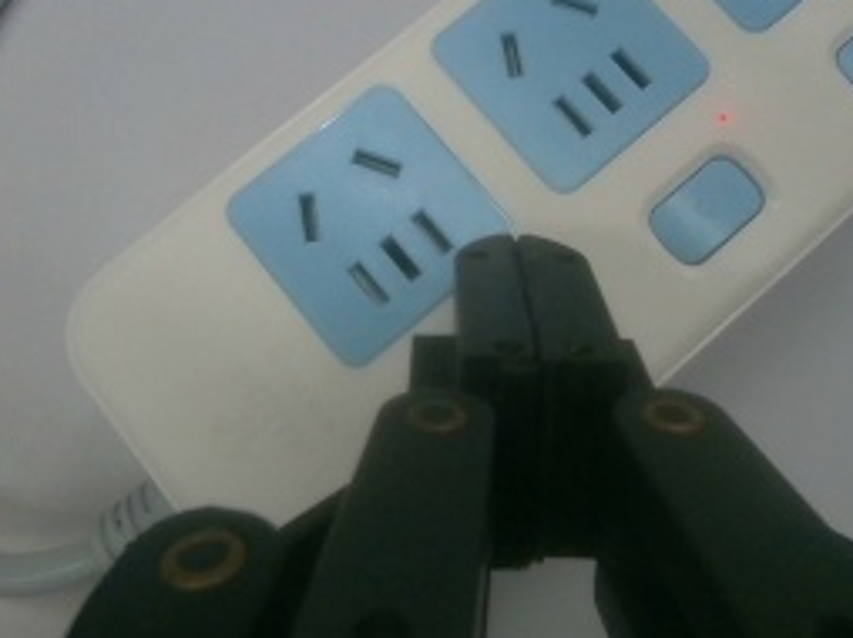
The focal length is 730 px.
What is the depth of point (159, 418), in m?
0.109
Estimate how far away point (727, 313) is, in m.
0.111
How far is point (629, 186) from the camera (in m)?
0.114
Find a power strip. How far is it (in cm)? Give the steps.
Position in the image: (703, 58)
Edges: (434, 12), (697, 348)
Size in pixels = √((697 − 434)² + (348 − 12)²) = 427 px
Real size ≈ 6.8 cm
Depth = focal length × real size / size in pixels = 730 × 6.8 / 427 = 11.6 cm
